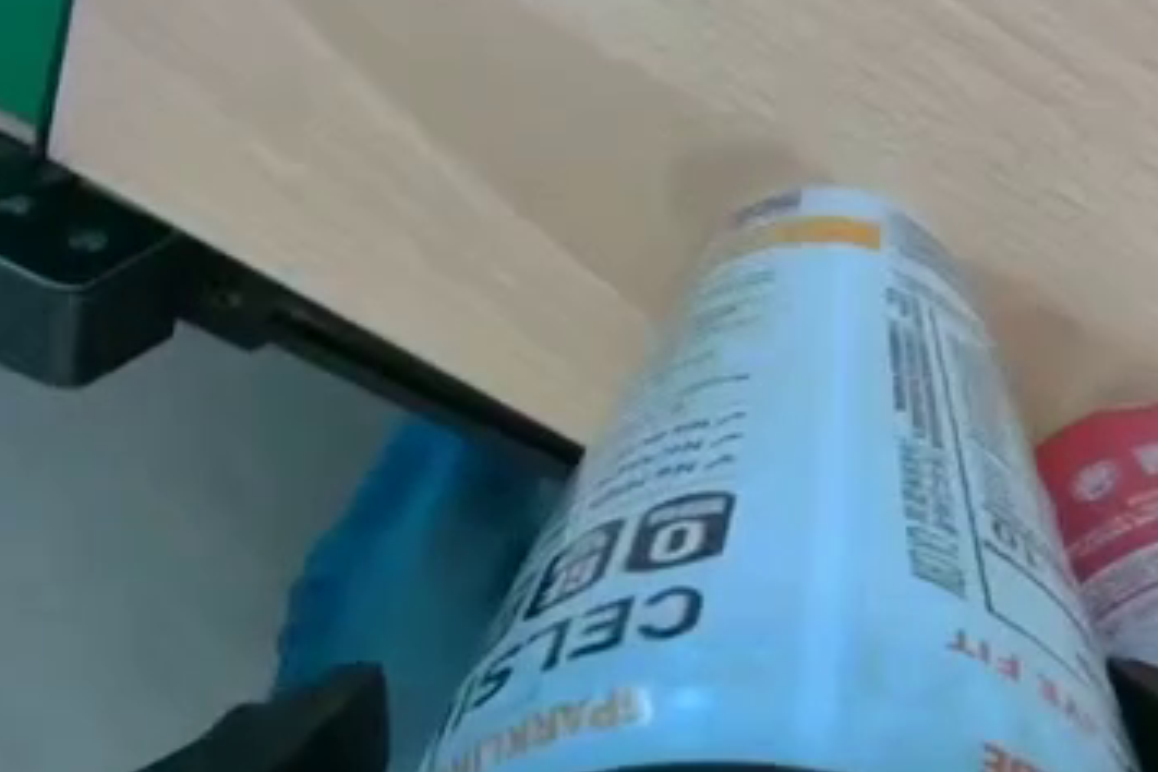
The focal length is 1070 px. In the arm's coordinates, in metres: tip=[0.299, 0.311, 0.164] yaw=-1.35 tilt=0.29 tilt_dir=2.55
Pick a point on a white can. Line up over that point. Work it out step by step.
White can: at (803, 646)
Spot straight below the gripper: (773, 727)
Gap right in the image ≈ 0.004 m
Gap up in the image ≈ 0.026 m
Image right, in the arm's axes = (cos(yaw), sin(yaw)) = (cos(-1.35), sin(-1.35)) = (0.219, -0.976)
Image up, in the arm's axes = (-sin(yaw), cos(yaw)) = (0.976, 0.219)
Move = gap right × image right + gap up × image up = 0.004 × (0.219, -0.976) + 0.026 × (0.976, 0.219) = (0.026, 0.002) m
Target = tip + move = (0.299, 0.311) + (0.026, 0.002) = (0.325, 0.313) m
Distance to move = √(0.026² + 0.002²) = 0.026 m
Lined up before the move (within 0.02 m)? 0.026 ≥ 0.02, so no
